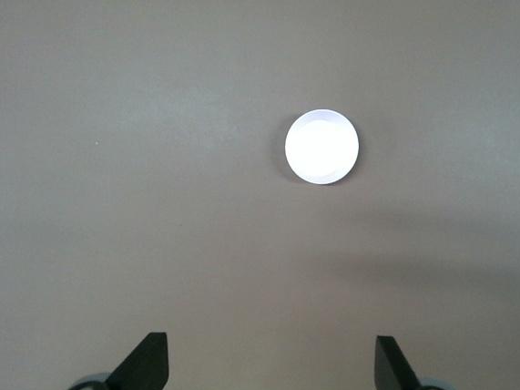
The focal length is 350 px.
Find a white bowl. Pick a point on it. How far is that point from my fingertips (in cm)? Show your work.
Where the fingertips would meet: at (272, 356), depth ≈ 16.4 cm
White bowl: at (321, 147), depth ≈ 61.5 cm
Forward = object depth − fingertip depth = 61.5 − 16.4 = 45.1 cm
Right of the fingertips ≈ 5.7 cm
Down from the fingertips ≈ -19.3 cm
Total distance = √(forward² + right² + down²) = √(45.1² + 5.7² + (-19.3)²) = 49.4 cm
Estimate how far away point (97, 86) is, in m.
0.617
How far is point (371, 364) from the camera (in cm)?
68.3
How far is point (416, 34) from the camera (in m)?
0.583
